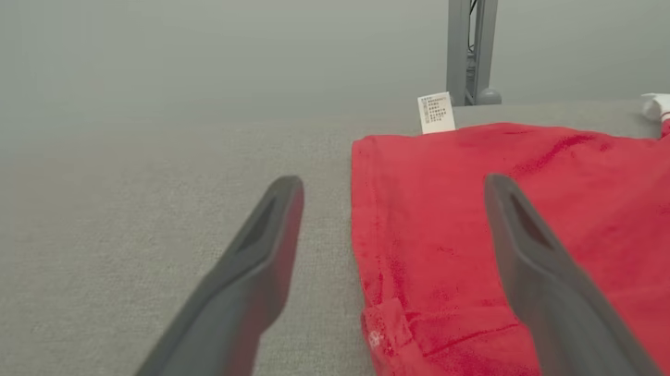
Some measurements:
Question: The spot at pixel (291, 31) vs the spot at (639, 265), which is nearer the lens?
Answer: The spot at (639, 265).

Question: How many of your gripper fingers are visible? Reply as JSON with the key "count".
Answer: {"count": 2}

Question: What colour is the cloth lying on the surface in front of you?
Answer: The cloth is red.

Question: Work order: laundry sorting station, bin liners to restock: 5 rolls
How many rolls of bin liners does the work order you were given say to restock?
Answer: 5 rolls

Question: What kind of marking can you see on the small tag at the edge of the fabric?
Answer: The tag has several short lines of dark printed text on it.

